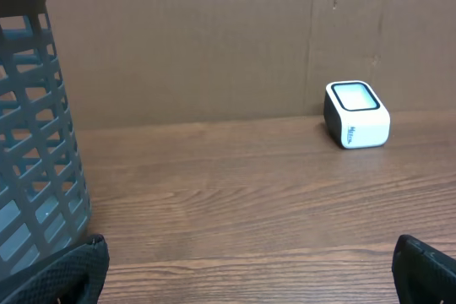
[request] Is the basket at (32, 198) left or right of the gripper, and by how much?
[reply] 6.8 inches to the left
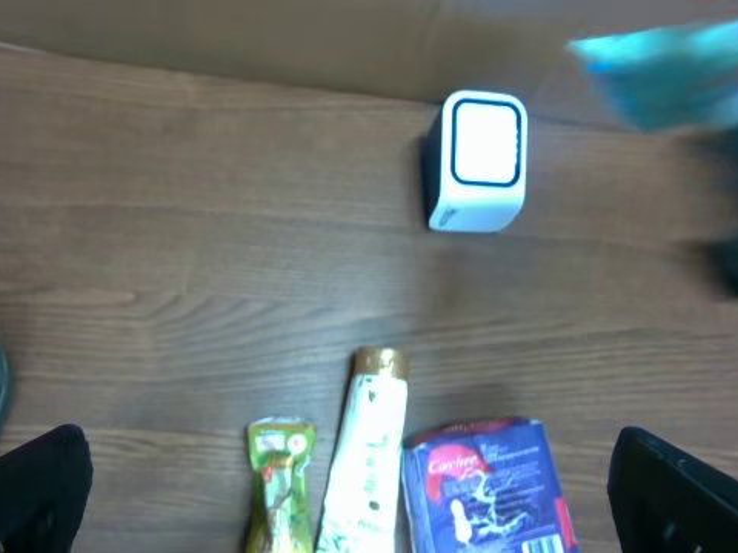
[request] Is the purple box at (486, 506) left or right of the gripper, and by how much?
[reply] 4.5 inches to the right
